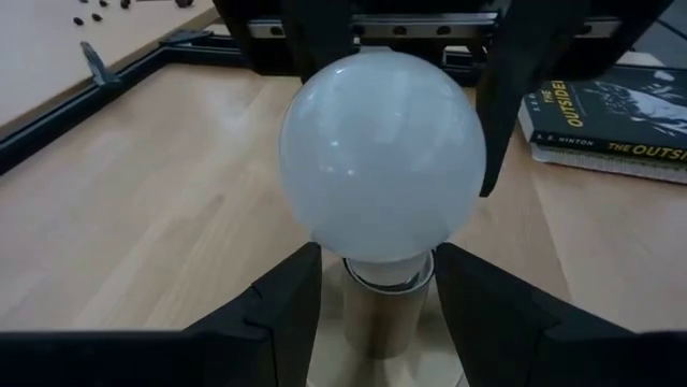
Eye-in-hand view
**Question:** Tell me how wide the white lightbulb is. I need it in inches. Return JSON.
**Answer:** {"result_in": 2.2}

